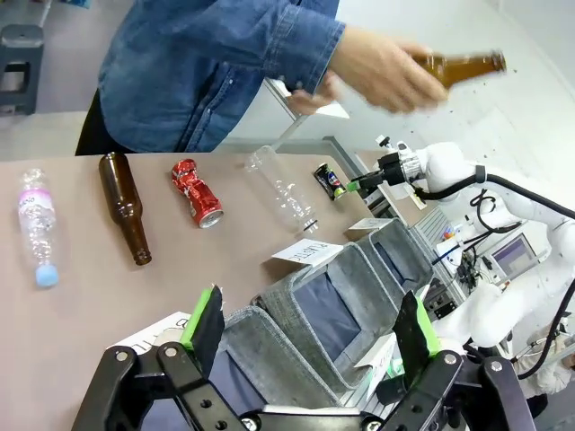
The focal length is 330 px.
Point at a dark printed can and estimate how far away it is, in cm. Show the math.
Pixel: (326, 177)
Edge pixels: (319, 167), (340, 196)
Apparent span = sqrt((340 - 319)**2 + (196 - 167)**2) = 36 px
Actual span ~ 11.1 cm
Depth = focal length * actual span / apparent span = 330 * 11.1 / 36 = 101.8 cm
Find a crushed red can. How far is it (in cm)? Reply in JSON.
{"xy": [204, 204], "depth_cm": 57.5}
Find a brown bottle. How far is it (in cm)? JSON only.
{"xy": [124, 204], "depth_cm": 45.5}
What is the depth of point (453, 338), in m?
0.832
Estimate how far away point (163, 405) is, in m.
0.356
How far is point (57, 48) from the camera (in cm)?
140.0
